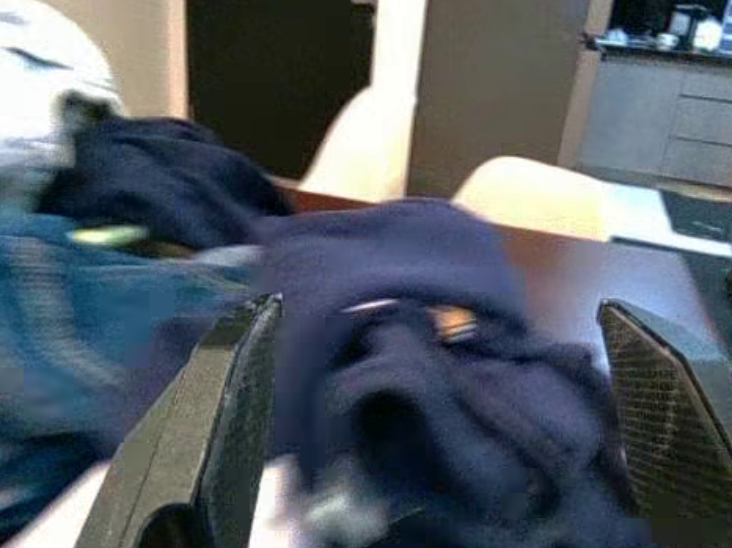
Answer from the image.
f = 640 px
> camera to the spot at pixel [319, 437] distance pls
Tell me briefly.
It's roughly 7.2 inches from the lens.
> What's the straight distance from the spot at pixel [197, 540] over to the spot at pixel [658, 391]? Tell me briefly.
~2.5 inches
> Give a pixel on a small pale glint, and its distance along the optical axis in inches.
[456, 322], 8.5 inches
